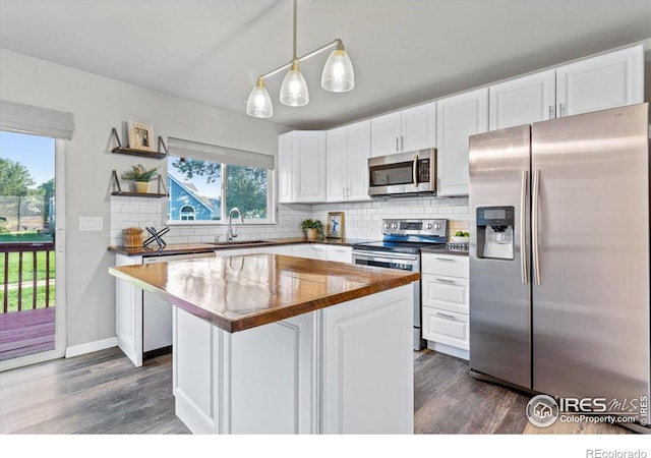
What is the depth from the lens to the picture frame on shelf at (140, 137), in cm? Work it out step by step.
Opposite edges: (140, 122), (140, 150)
True span across the line of sight ≈ 25.8 cm
Apparent span = 150 - 122 = 28 px
Focal length ≈ 340 px
Depth = focal length × true span / apparent span = 340 × 25.8 / 28 = 313.3 cm
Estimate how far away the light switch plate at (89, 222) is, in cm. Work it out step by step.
Opposite edges: (78, 223), (103, 223)
True span across the line of sight ≈ 21.7 cm
Apparent span = 103 - 78 = 25 px
Depth = focal length × true span / apparent span = 340 × 21.7 / 25 = 295.1 cm
